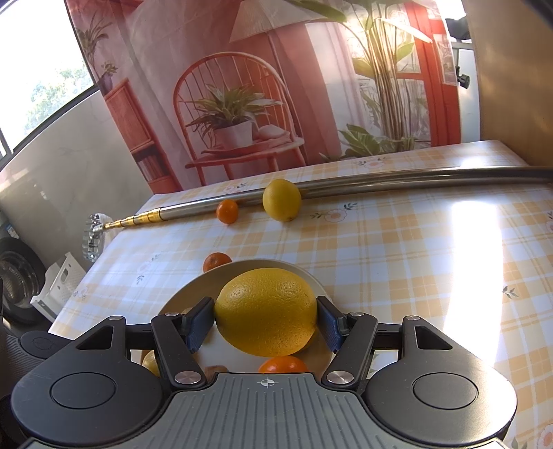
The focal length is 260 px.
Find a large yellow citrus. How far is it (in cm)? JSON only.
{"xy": [266, 312], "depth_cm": 11.4}
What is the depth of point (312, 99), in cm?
65.7
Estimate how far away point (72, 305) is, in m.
0.398
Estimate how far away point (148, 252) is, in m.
0.446
